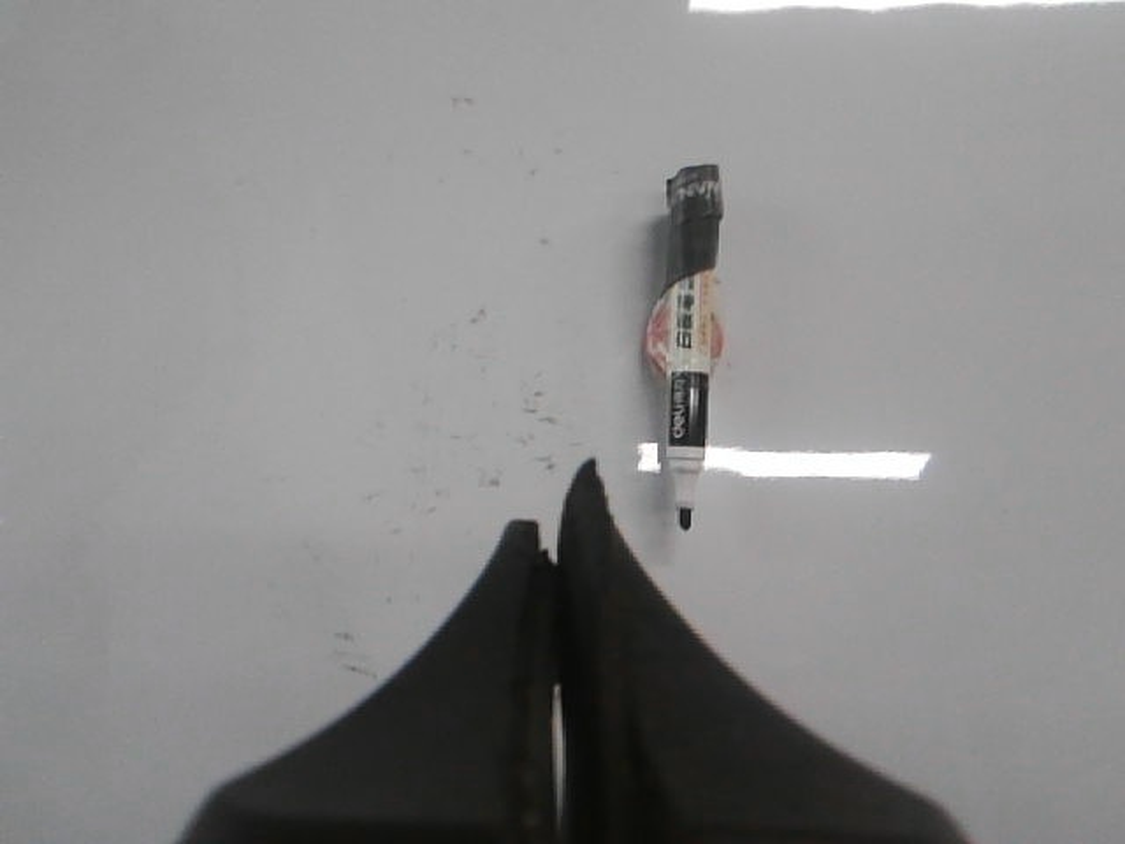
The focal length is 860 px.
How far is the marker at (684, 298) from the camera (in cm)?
32.1
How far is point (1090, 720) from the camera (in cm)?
32.2
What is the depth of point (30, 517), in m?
0.340
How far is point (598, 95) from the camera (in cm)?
35.8
